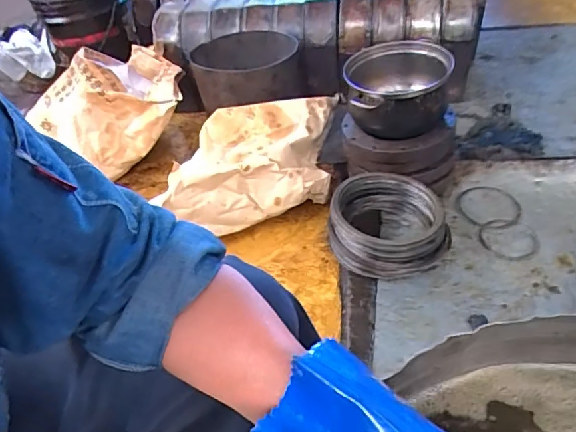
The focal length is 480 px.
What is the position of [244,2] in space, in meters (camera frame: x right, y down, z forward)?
(-0.133, -0.652, 1.477)

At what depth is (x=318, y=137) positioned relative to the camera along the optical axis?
3.773 ft

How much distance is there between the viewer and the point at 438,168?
1.00 meters

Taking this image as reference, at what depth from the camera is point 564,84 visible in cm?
142.4

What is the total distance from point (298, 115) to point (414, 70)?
0.28m

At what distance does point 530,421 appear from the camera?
1.467 feet

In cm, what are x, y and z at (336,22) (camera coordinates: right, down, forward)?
(13.8, -54.7, 136.9)

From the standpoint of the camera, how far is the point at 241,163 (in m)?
1.00

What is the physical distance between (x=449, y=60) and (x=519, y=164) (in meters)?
0.32

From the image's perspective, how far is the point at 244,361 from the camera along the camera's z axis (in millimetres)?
308

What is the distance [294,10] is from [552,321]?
1220 mm

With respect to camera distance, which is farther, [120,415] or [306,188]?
[306,188]

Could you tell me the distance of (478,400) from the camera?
0.46 meters

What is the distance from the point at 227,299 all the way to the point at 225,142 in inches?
29.57

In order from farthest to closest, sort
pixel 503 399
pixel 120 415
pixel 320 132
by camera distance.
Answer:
pixel 320 132 > pixel 503 399 > pixel 120 415

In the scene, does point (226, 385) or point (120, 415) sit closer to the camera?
point (226, 385)

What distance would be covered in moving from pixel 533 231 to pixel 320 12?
2.675 feet

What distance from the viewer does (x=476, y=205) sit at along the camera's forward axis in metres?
1.06

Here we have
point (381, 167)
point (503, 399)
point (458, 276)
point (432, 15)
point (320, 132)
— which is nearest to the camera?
point (503, 399)

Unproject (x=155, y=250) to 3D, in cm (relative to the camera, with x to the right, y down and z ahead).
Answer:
(-8.7, 2.3, 31.4)

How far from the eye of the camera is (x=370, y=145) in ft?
3.22

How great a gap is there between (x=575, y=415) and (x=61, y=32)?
1.78 meters

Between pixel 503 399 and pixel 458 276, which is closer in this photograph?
pixel 503 399
